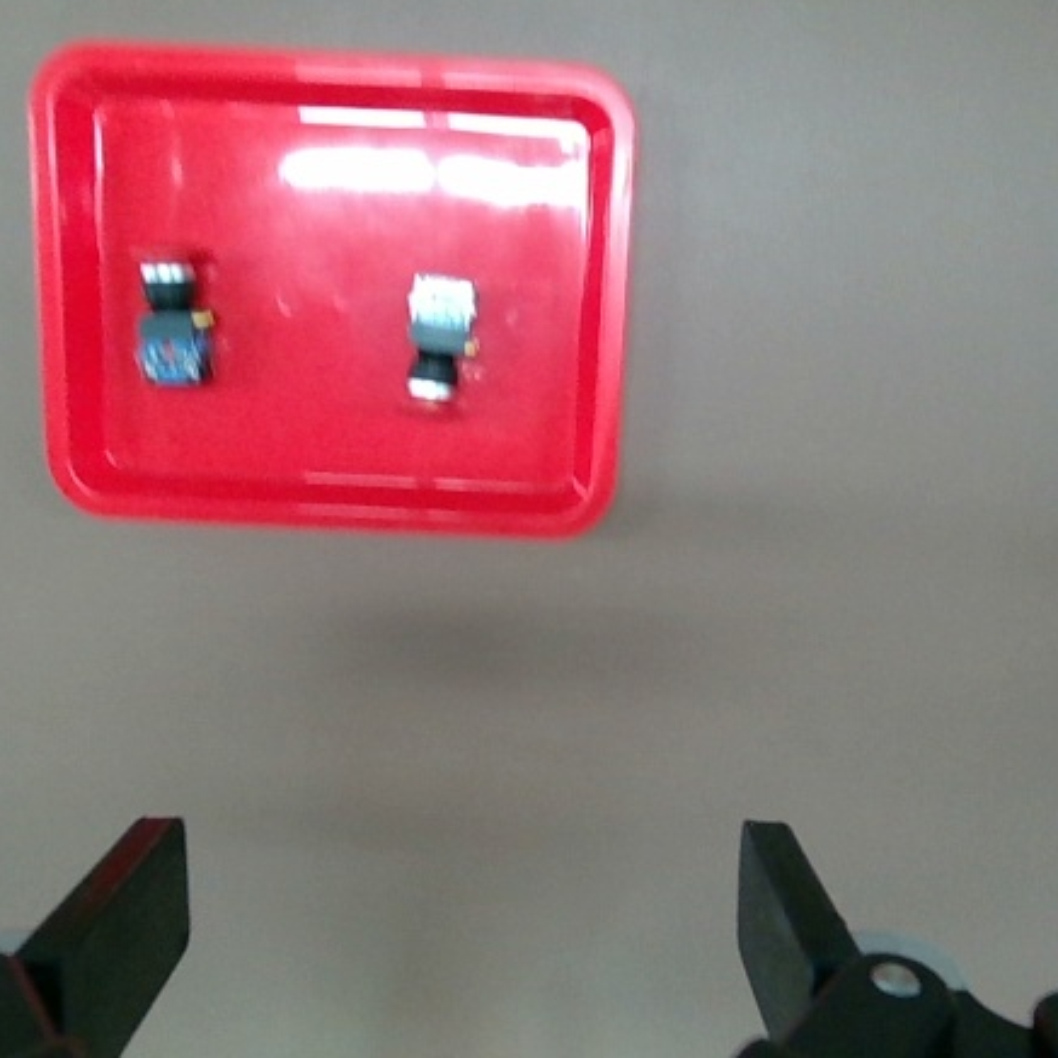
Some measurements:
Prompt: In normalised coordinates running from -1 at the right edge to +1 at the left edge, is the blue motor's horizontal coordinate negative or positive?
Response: Positive

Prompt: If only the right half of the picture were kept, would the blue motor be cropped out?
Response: Yes

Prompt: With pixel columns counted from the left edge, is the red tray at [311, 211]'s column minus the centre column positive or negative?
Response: Negative

